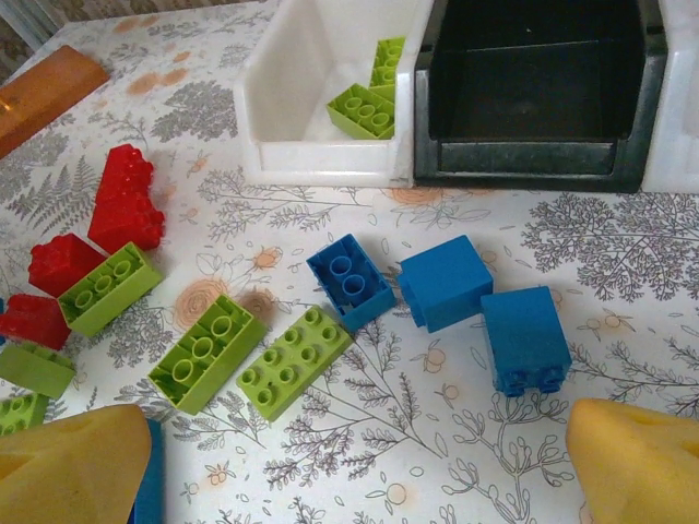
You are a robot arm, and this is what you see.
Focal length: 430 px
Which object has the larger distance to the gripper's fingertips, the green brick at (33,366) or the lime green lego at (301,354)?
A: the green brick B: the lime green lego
A
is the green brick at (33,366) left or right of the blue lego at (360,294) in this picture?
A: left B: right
A
